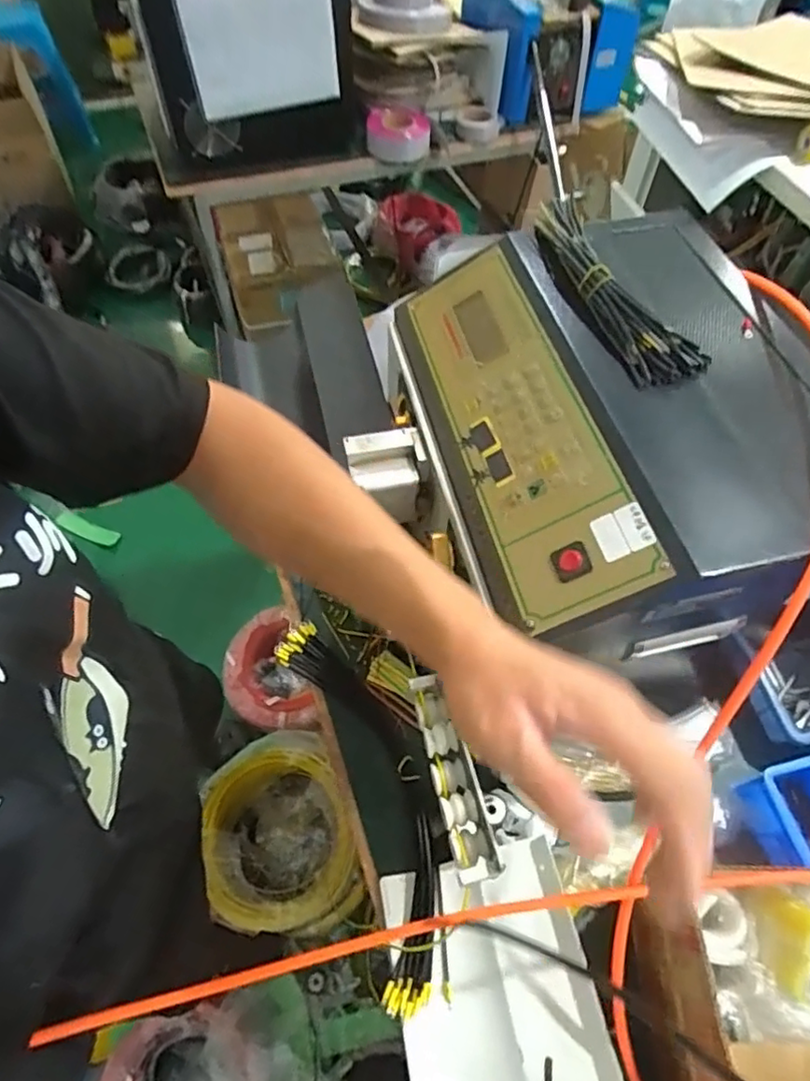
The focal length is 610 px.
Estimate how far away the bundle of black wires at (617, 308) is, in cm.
59.6
